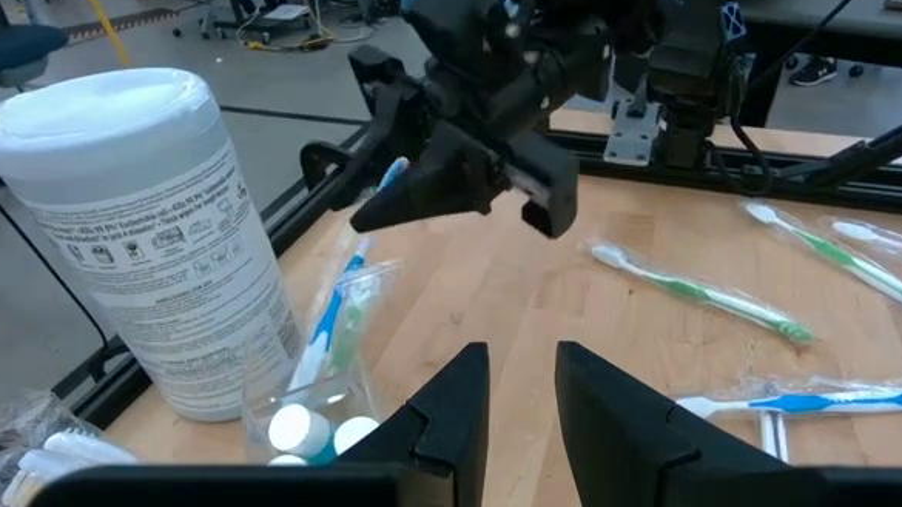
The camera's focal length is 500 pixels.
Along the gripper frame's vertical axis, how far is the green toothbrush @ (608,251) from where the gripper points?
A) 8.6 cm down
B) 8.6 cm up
A
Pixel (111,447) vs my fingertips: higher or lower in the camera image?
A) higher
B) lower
B
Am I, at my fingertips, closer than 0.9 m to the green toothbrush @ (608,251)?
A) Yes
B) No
A
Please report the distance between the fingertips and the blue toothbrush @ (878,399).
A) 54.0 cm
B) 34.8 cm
B
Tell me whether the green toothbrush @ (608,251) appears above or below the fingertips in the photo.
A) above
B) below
A
